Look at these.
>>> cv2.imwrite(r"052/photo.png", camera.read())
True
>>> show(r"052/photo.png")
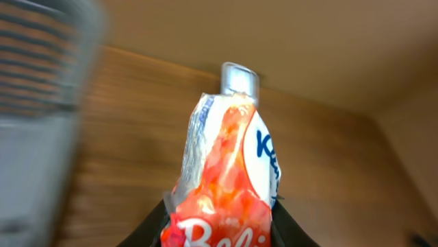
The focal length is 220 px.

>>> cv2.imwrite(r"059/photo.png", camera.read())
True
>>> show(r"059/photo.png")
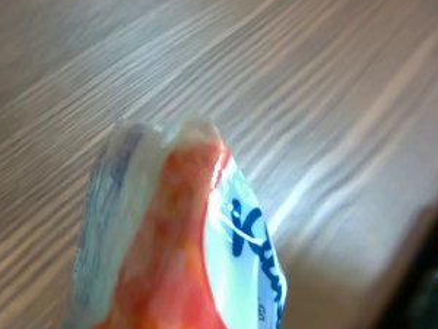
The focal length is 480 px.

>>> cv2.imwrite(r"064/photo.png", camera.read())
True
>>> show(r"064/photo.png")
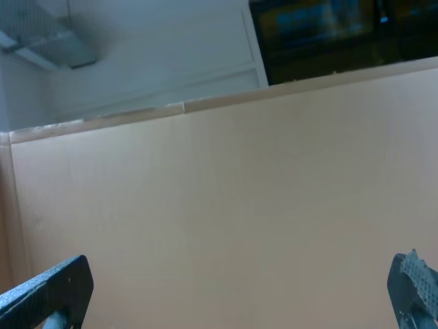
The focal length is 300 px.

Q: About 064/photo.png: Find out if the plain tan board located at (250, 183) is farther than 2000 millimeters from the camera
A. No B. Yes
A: A. No
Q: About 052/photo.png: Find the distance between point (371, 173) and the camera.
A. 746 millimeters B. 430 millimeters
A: A. 746 millimeters
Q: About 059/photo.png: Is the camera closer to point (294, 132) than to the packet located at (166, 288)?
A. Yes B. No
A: B. No
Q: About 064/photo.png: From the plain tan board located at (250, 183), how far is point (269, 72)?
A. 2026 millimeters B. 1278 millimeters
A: A. 2026 millimeters
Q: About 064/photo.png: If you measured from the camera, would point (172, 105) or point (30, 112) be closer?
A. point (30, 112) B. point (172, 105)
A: B. point (172, 105)
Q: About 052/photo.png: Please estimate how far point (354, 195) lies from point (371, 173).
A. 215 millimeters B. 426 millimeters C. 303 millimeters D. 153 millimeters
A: D. 153 millimeters
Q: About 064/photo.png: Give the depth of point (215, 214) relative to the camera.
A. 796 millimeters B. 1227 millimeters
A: A. 796 millimeters
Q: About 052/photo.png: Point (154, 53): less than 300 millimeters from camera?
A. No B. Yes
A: A. No
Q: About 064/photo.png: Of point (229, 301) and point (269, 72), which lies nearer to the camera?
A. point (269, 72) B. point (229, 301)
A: B. point (229, 301)
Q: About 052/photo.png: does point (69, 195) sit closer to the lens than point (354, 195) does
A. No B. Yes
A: B. Yes
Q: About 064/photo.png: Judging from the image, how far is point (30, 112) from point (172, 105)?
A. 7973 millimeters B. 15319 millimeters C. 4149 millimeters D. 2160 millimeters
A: D. 2160 millimeters
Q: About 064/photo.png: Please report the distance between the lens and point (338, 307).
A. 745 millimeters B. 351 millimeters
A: A. 745 millimeters
